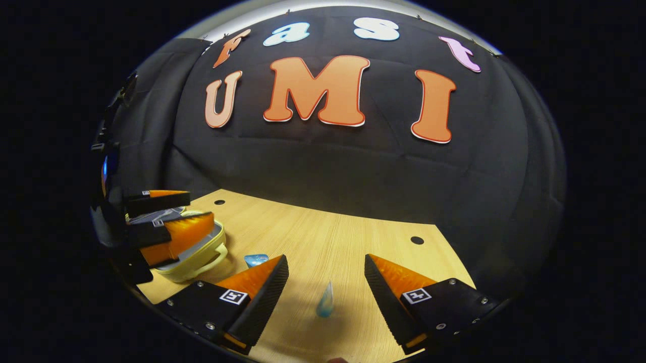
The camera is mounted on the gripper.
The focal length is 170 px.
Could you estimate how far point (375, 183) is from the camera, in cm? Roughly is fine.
Its depth is about 55 centimetres.
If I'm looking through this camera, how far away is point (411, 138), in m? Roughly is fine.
Its depth is about 0.45 metres.
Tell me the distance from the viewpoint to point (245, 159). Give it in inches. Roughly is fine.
Looks like 25 inches.
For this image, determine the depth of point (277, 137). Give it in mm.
Close to 557 millimetres.
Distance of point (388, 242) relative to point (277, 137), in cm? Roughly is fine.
It's about 57 centimetres.
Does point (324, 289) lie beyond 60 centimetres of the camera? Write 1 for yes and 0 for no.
0
